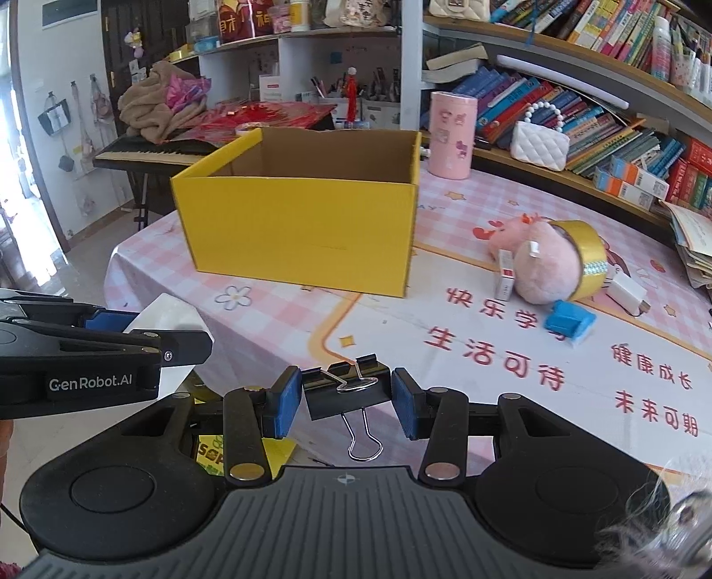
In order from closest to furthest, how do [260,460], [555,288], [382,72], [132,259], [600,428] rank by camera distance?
[260,460], [600,428], [555,288], [132,259], [382,72]

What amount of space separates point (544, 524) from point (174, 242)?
476 millimetres

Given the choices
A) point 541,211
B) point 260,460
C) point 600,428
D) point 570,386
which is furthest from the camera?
point 541,211

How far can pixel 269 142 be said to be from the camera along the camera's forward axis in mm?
454

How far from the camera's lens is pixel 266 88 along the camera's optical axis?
2.898 ft

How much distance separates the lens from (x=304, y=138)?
44.2 cm

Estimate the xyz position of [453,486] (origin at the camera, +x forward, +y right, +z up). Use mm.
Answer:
(53, 21, -36)

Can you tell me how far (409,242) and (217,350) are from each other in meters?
0.222

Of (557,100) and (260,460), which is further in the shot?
(557,100)

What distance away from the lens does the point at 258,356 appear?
29.0 centimetres

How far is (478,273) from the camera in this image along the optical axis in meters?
0.358

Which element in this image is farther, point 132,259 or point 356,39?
point 356,39

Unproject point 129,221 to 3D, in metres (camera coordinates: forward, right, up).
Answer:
(2.104, -1.635, 0.568)

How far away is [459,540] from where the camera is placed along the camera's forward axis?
1.52 inches

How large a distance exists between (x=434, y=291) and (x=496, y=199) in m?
0.304

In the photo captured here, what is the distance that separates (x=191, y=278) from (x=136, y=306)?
0.218 metres

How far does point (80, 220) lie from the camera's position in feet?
6.218

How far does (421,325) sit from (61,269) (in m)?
2.508

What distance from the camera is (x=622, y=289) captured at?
304 millimetres

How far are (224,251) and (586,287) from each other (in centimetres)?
38.4

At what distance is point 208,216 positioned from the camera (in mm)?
308

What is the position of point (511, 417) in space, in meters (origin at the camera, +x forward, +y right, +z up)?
(0.076, 0.044, -0.032)

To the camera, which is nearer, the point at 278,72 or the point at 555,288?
the point at 555,288
